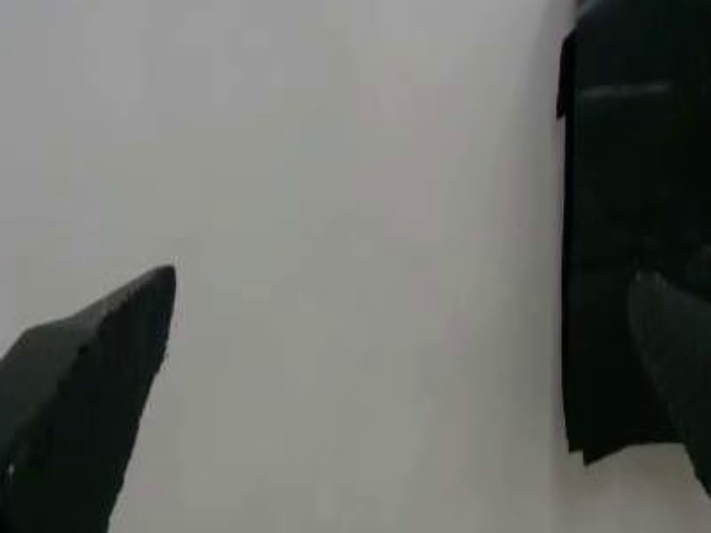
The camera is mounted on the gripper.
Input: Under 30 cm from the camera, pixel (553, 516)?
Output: no
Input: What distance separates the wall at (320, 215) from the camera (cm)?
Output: 50.6
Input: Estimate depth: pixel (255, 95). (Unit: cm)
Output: 48.4
